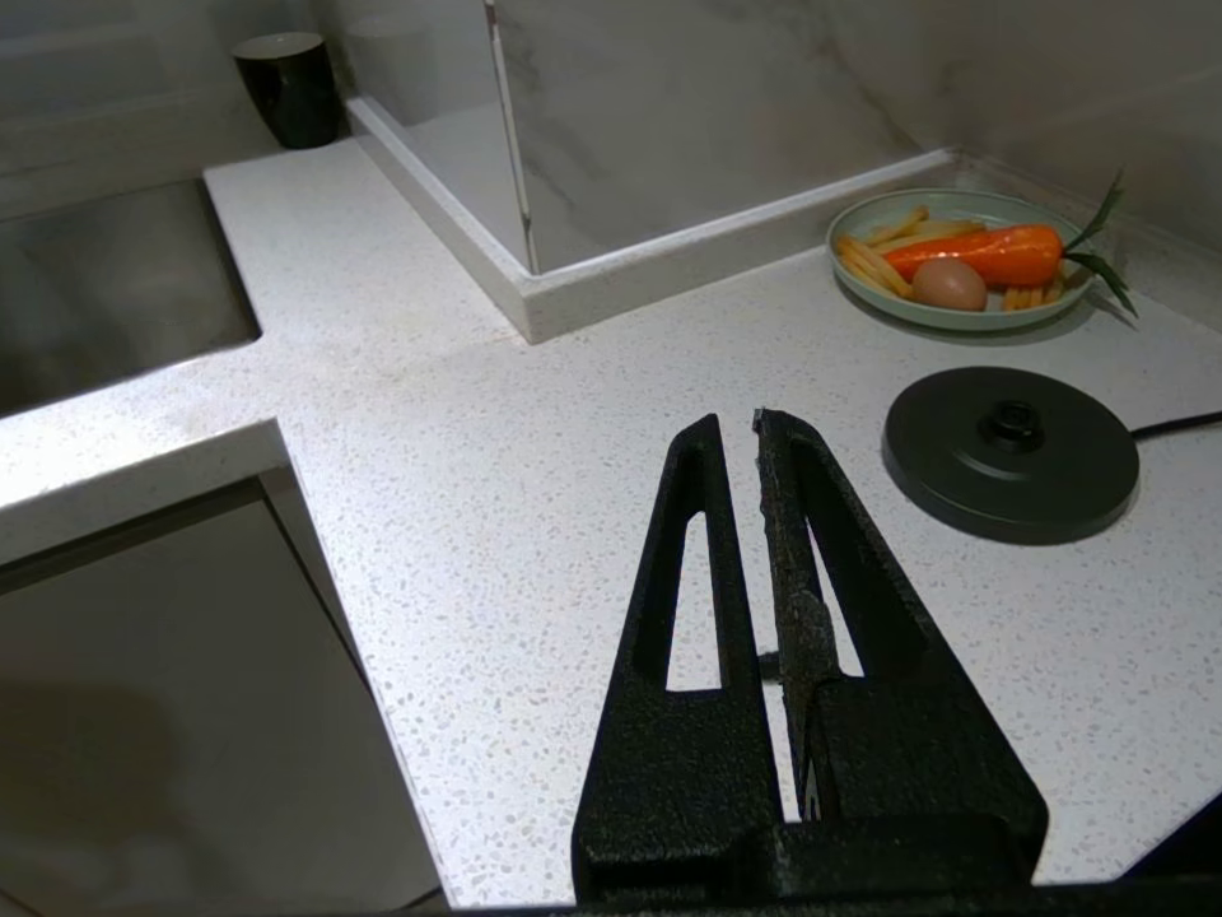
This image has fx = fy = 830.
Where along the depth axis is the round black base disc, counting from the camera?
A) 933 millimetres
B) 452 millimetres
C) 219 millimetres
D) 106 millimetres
B) 452 millimetres

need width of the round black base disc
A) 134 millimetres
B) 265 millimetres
A) 134 millimetres

